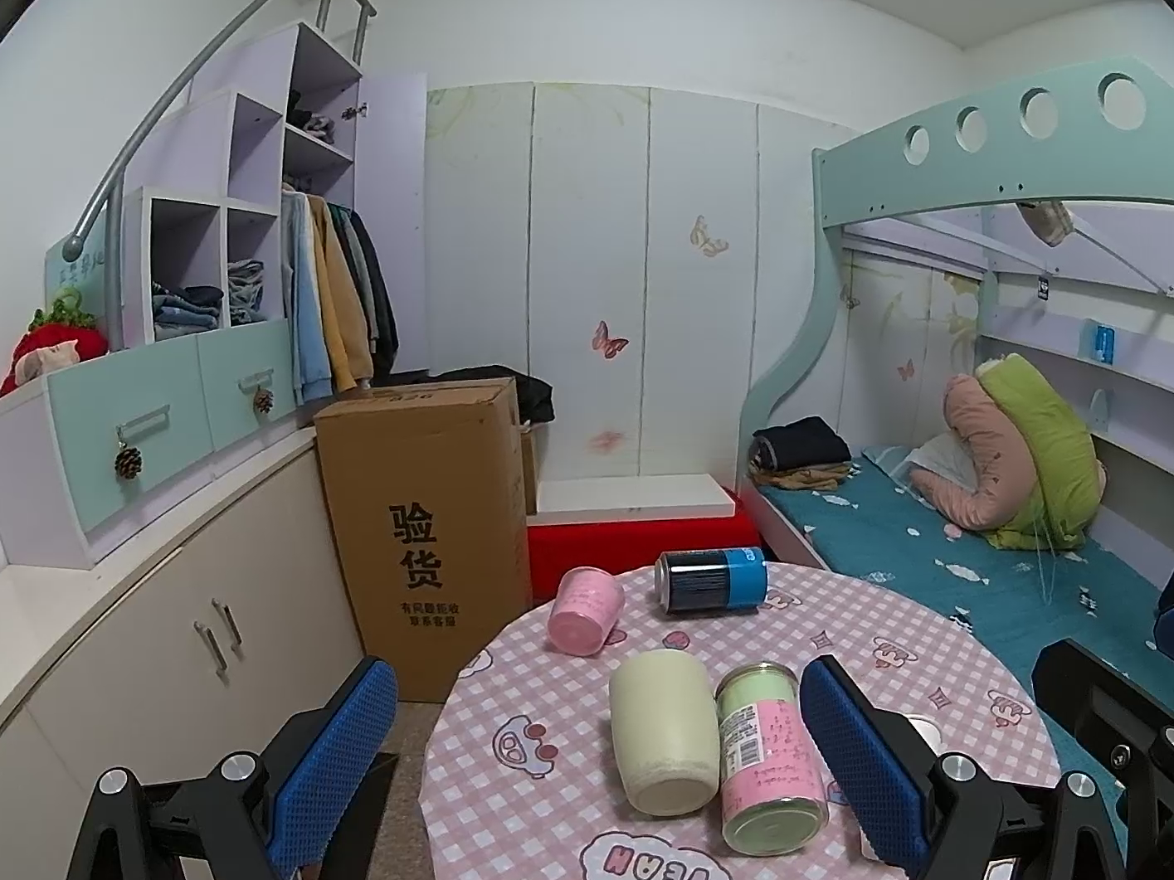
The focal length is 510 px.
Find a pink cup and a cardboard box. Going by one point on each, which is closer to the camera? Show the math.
Pink cup: pixel (590, 597), depth ≈ 47.7 cm
Cardboard box: pixel (420, 466), depth ≈ 106.0 cm
Depths: 47.7 < 106.0
Answer: pink cup
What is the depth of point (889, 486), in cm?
165.9
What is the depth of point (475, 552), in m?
1.157
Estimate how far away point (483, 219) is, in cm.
147.6
